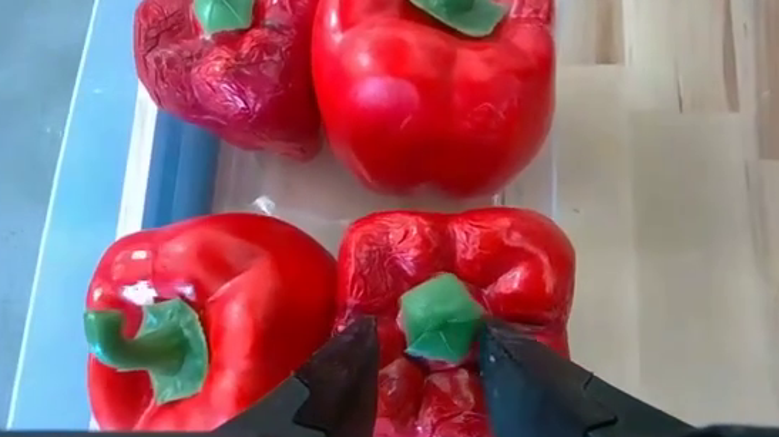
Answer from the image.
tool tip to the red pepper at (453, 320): 0.4 inches
